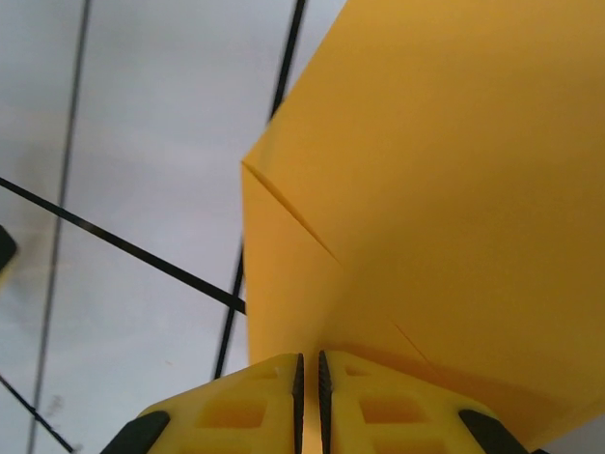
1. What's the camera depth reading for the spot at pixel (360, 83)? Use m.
0.092 m
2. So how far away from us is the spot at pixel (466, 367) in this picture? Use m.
0.081 m
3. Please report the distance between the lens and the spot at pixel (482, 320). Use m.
0.079 m
